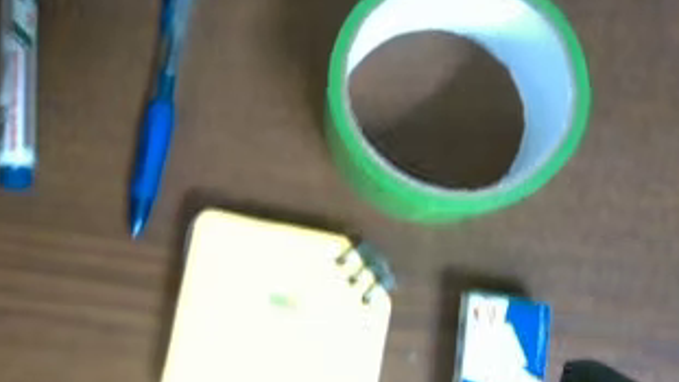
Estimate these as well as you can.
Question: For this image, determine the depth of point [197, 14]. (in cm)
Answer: I'd say 30.5 cm.

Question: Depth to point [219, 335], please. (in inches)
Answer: About 10.9 in.

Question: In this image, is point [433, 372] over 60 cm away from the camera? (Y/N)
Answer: N

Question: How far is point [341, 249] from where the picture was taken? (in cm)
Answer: Approximately 28.3 cm.

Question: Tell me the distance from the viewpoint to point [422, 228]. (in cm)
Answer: The camera is 29.9 cm from point [422, 228].

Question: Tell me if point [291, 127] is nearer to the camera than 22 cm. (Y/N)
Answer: N

